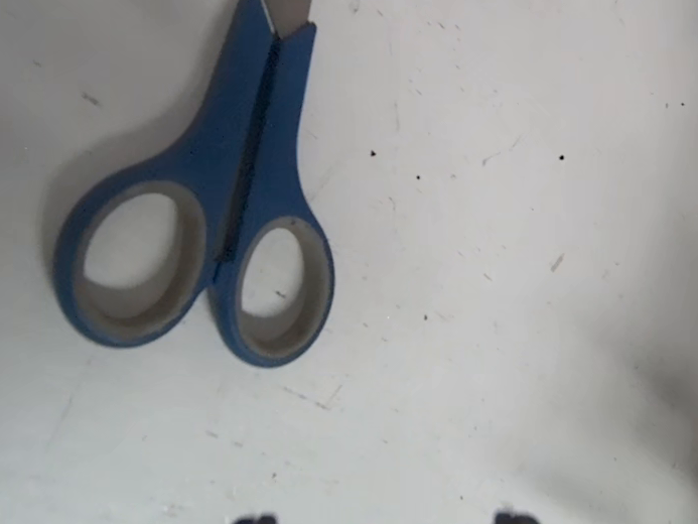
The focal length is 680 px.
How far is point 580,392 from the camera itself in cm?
25.7

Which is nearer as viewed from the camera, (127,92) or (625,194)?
(127,92)

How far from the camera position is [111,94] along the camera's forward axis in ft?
0.47

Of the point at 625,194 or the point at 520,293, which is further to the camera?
the point at 625,194

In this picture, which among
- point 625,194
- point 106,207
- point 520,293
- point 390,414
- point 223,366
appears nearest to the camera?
point 106,207

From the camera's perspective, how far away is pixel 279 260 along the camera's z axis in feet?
0.57

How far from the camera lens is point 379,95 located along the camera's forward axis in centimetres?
18.5

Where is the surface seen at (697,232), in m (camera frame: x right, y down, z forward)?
(0.156, -0.013, 0.294)

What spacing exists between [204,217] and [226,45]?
0.122 ft

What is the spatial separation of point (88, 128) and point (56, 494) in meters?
0.07

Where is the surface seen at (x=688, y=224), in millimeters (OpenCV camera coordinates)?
(149, -16, 289)

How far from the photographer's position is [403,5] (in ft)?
0.60

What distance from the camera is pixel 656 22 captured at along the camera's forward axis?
0.843ft

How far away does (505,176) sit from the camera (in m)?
0.22

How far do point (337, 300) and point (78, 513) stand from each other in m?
0.07

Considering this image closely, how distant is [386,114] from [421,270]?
0.148 feet

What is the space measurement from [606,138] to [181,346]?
0.17 metres

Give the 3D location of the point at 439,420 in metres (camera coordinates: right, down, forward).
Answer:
(0.029, 0.044, 0.215)

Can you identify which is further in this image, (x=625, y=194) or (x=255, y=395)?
(x=625, y=194)

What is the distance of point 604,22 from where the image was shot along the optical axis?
0.24 m

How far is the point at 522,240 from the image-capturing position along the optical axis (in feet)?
0.74

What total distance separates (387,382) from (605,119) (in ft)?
0.41

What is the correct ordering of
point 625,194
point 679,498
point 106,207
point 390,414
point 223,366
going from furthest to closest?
point 679,498
point 625,194
point 390,414
point 223,366
point 106,207
